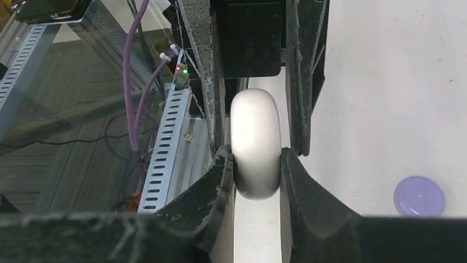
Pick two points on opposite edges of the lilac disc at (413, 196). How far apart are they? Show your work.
Real span ≈ 5.0 cm
Edges: (394, 196), (444, 196)
Span in the image = 444 − 394 = 50 px
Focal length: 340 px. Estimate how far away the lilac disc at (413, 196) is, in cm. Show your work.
Distance from the camera = focal length × real span / span in the image = 340 × 5.0 / 50 = 34.0 cm
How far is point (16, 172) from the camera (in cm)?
66.2
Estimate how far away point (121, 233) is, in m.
0.037
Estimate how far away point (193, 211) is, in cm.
8.0
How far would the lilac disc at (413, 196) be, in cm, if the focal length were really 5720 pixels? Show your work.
Distance from the camera = focal length × real span / span in the image = 5720 × 5.0 / 50 = 572.0 cm
